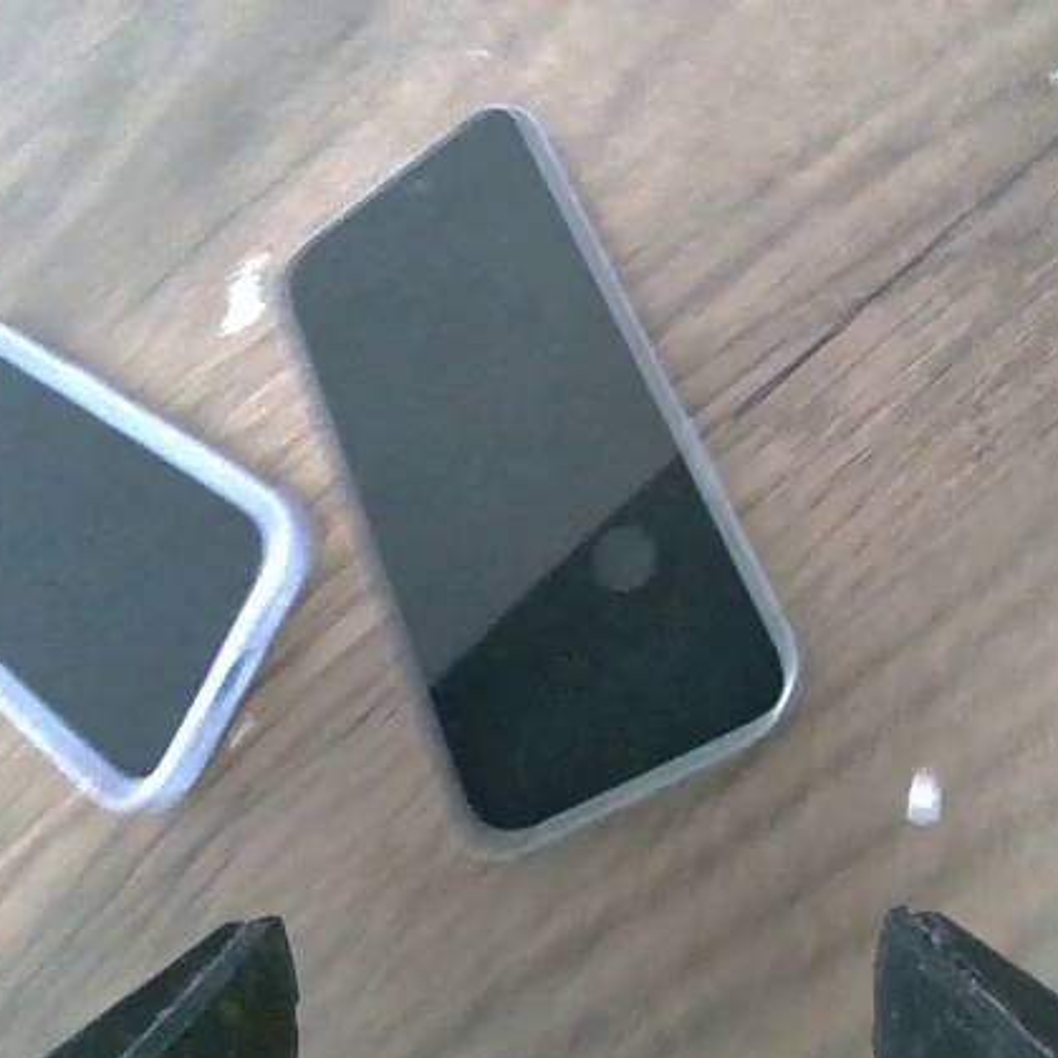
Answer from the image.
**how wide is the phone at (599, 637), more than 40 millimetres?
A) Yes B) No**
A

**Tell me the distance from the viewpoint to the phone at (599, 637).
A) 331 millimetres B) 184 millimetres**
B

